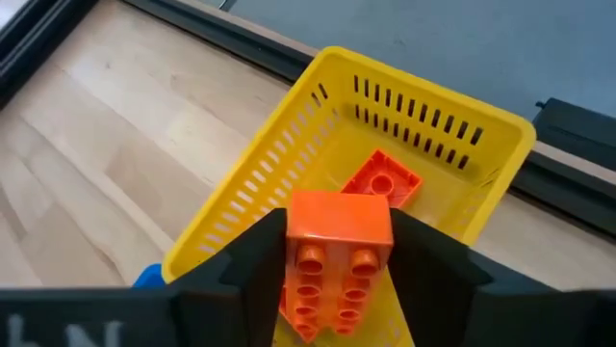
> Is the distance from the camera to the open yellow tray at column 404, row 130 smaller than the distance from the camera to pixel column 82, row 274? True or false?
True.
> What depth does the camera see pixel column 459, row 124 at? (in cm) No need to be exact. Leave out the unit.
15
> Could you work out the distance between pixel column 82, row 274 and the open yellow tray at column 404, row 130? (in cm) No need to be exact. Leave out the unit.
26
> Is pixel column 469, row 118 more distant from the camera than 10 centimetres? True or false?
True.
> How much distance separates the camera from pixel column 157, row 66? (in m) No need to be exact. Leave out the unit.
0.30
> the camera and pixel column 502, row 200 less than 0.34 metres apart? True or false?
True.
